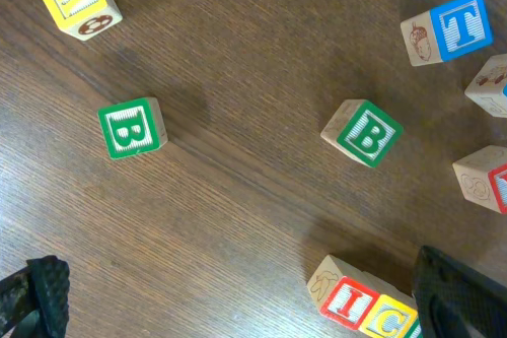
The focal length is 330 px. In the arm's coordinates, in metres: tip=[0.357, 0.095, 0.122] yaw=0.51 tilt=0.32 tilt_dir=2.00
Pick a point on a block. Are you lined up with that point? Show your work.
Block: at (445, 32)
Where the gripper would land: (223, 179)
Gap right in the picture ≈ 0.125 m
Gap up in the picture ≈ 0.092 m
Picture right, in the arm's axes = (cos(yaw), sin(yaw)) = (cos(0.51), sin(0.51)) = (0.873, 0.488)
Picture up, in the arm's axes = (-sin(yaw), cos(yaw)) = (-0.488, 0.873)
Move = gap right × picture right + gap up × picture up = 0.125 × (0.873, 0.488) + 0.092 × (-0.488, 0.873) = (0.064, 0.141) m
Target = tip + move = (0.357, 0.095) + (0.064, 0.141) = (0.421, 0.236) m
Distance to move = √(0.064² + 0.141²) = 0.155 m
Lined up (within 0.02 m)? 0.155 ≥ 0.02, so no
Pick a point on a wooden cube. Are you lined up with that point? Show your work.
Wooden cube: at (499, 174)
Where the gripper would land: (223, 179)
Gap right in the picture ≈ 0.169 m
Gap up in the picture ≈ 0.011 m
Picture right, in the arm's axes = (cos(yaw), sin(yaw)) = (cos(0.51), sin(0.51)) = (0.873, 0.488)
Picture up, in the arm's axes = (-sin(yaw), cos(yaw)) = (-0.488, 0.873)
Move = gap right × picture right + gap up × picture up = 0.169 × (0.873, 0.488) + 0.011 × (-0.488, 0.873) = (0.142, 0.092) m
Target = tip + move = (0.357, 0.095) + (0.142, 0.092) = (0.499, 0.187) m
Distance to move = √(0.142² + 0.092²) = 0.169 m
Lined up (within 0.02 m)? 0.169 ≥ 0.02, so no
